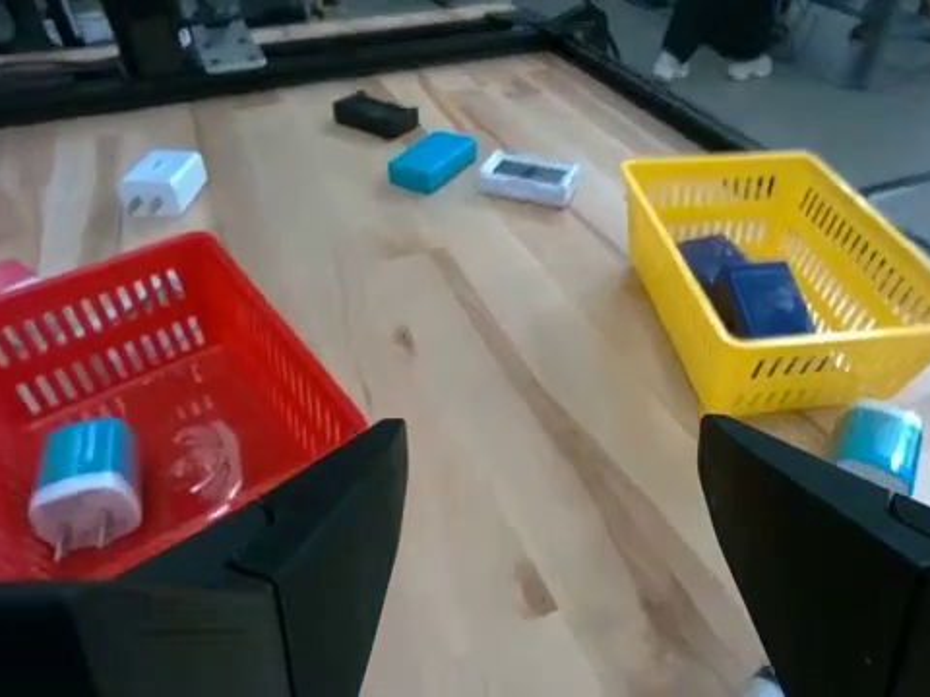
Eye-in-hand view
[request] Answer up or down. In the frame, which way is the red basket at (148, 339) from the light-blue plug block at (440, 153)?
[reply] down
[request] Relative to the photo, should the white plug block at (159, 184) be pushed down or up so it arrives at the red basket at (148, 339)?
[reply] down
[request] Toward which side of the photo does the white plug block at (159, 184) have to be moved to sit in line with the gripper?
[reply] right
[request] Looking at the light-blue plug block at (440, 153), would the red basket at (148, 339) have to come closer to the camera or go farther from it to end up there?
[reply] farther
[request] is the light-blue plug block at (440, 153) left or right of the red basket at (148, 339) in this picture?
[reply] right
